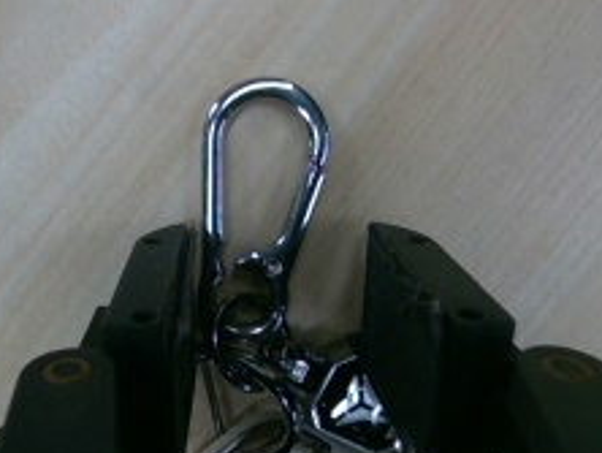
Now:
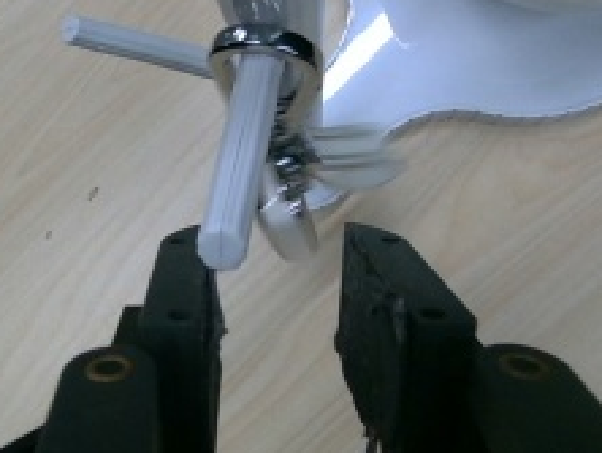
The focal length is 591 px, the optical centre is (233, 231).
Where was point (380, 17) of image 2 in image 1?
out of view
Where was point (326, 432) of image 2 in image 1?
out of view
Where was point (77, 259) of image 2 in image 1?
out of view
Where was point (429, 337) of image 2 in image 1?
on the gripper
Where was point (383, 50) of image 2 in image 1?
out of view
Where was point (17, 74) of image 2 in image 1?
out of view
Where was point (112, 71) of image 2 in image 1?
out of view
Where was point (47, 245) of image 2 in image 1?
out of view
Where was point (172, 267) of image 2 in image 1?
on the gripper
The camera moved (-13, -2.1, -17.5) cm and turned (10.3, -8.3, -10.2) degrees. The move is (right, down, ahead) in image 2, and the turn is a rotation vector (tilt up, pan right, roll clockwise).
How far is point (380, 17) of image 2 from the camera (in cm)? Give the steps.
Same point in image 1: out of view, so can't triangulate
Estimated depth: about 28.6 cm
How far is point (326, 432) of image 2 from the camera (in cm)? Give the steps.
Same point in image 1: out of view, so can't triangulate
Estimated depth: about 29.2 cm
